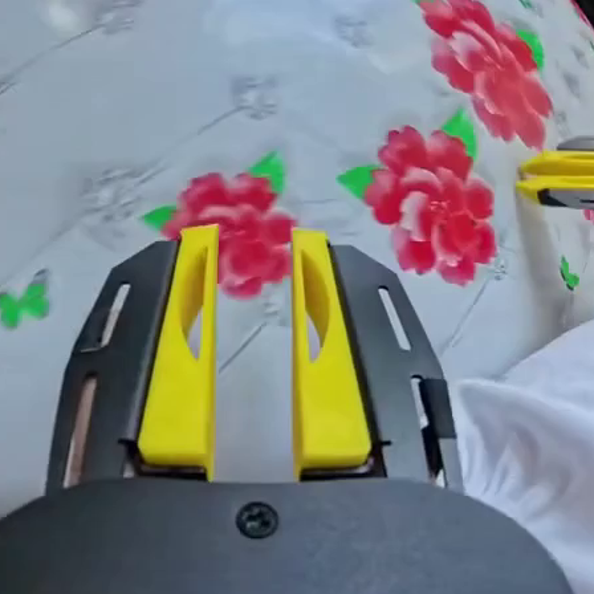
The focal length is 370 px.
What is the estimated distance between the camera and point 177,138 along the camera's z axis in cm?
22.7

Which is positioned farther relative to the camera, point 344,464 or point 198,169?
point 198,169

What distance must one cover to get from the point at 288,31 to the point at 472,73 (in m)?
0.217

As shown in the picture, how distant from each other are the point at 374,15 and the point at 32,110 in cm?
32.1

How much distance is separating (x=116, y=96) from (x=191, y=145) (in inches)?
2.61

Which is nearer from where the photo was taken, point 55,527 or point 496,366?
point 55,527

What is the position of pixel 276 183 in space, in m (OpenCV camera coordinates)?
(-0.014, -0.078, 0.249)

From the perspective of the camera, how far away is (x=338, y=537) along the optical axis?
0.052 m

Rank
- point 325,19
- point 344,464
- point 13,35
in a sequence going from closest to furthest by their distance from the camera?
1. point 344,464
2. point 13,35
3. point 325,19

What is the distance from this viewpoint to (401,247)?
0.923ft

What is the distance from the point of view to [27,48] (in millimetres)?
185

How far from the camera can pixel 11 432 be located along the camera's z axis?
180 millimetres

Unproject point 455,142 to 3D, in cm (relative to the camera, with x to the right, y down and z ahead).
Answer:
(15.2, -13.9, 31.4)

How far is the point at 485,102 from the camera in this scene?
1.114 ft

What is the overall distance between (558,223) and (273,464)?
1.286 ft

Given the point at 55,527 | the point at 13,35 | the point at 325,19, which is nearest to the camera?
the point at 55,527

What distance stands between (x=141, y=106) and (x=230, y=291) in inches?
5.57

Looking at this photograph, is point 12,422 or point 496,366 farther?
point 496,366

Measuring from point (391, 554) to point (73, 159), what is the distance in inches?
9.93

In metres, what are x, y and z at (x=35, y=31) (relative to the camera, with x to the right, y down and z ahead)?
(-0.196, -0.190, 0.186)

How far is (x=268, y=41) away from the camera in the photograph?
256mm

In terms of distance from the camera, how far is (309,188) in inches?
10.13

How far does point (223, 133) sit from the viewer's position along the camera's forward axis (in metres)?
0.238
